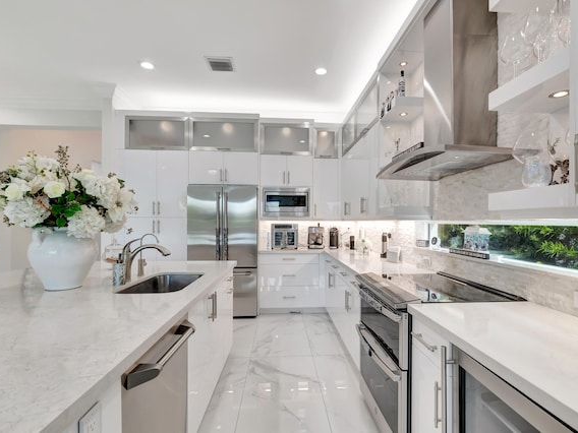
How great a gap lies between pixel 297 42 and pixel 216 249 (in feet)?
8.53

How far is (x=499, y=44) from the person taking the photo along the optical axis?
5.24 feet

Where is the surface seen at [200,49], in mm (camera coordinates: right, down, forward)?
(-888, -1706, 2943)

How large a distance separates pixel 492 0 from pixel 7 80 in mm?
5105

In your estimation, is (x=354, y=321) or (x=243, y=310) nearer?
(x=354, y=321)

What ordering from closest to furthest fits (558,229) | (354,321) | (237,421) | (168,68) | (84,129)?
(558,229) → (237,421) → (354,321) → (168,68) → (84,129)

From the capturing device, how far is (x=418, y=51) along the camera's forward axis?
218 centimetres

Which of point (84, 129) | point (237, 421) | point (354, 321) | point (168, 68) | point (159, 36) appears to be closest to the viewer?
point (237, 421)

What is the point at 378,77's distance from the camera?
2570 millimetres

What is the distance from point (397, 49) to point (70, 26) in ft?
9.50

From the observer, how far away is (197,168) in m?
3.99

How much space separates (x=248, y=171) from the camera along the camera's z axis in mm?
4024

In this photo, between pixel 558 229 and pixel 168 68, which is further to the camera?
pixel 168 68

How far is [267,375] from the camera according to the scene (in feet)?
7.97

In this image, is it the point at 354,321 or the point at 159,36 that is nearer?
the point at 354,321

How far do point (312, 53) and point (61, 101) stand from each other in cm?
370

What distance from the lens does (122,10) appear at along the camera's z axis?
244 cm

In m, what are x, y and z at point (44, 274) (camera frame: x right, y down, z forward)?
(-1.22, 0.29, 1.48)

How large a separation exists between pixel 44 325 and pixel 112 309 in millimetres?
226

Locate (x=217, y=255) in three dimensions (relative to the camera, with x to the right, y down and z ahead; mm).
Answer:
(-942, 519, 3826)

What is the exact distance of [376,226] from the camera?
3777 millimetres

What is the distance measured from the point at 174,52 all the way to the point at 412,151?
9.02 ft

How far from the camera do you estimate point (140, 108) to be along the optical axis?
4371 millimetres
